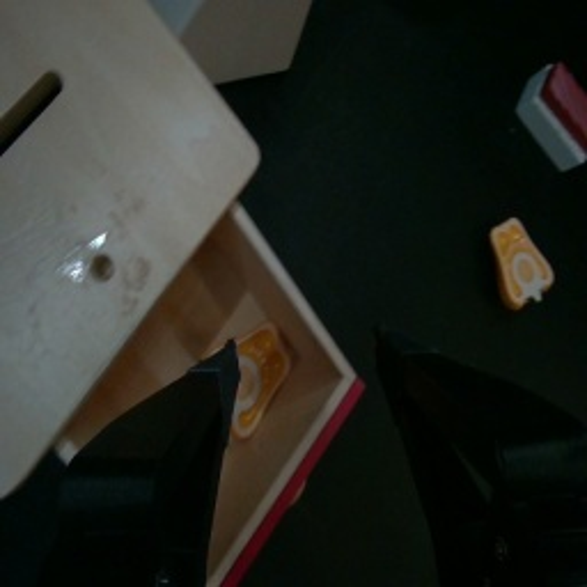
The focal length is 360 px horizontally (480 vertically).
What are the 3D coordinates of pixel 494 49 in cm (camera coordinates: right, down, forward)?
(18.7, -17.4, 33.4)

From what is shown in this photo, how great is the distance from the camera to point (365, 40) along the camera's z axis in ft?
0.989

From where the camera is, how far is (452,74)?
0.321m

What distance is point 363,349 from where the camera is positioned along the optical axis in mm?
278

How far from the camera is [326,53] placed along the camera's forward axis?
29.1 centimetres

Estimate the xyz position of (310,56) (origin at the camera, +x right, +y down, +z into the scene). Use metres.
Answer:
(0.013, -0.145, 0.288)

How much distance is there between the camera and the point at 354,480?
0.266 metres

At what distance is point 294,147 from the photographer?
0.278 m

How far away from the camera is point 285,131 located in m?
0.277

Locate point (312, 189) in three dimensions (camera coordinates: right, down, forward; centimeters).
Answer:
(1.4, -6.2, 28.0)

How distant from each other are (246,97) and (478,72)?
21.7 cm

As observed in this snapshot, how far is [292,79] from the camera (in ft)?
0.928

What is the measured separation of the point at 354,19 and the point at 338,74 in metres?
0.043

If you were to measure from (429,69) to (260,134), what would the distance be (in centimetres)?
16.2

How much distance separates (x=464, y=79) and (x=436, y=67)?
29 millimetres

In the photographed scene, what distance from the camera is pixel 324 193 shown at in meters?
0.282

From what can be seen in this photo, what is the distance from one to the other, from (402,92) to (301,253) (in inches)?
5.57
